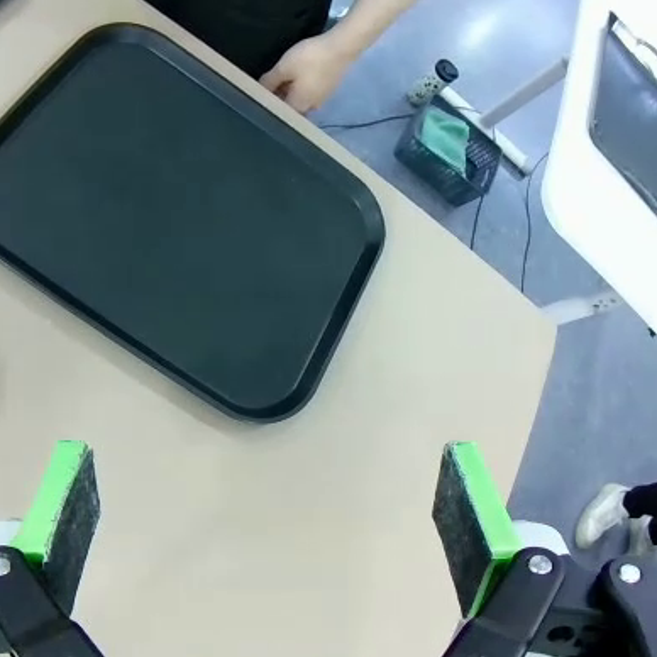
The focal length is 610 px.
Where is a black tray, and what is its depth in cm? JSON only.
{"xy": [138, 187], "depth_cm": 50.9}
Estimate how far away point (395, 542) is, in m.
0.52
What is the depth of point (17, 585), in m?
0.08
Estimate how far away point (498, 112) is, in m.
1.95
